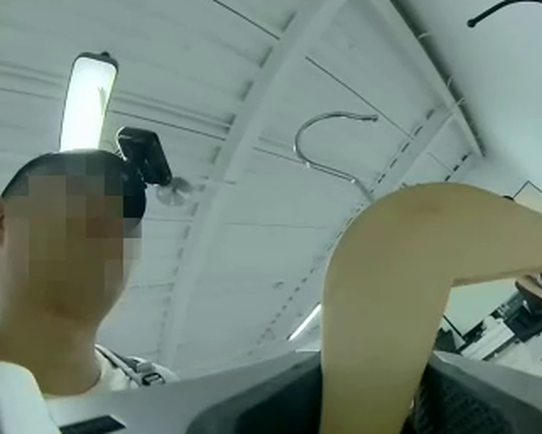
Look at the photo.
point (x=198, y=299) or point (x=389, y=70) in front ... point (x=389, y=70)
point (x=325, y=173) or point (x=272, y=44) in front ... point (x=272, y=44)
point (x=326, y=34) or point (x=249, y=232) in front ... point (x=326, y=34)
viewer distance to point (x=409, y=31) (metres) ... 1.34
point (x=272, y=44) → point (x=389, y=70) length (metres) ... 0.99
